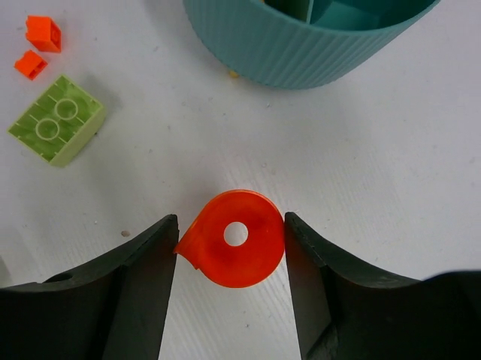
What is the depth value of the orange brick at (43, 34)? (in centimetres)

That's 18.5 cm.

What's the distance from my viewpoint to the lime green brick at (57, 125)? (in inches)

7.0 in.

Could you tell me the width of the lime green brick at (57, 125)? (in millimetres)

Something like 47 mm.

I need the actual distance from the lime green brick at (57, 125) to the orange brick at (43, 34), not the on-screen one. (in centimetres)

Roughly 6.2 cm in a straight line.

